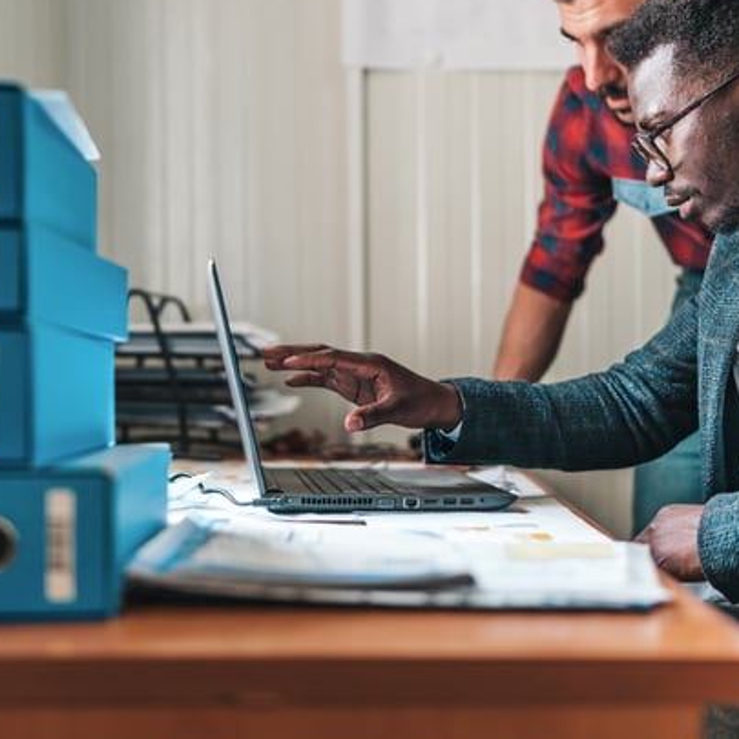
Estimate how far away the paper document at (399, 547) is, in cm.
77.5
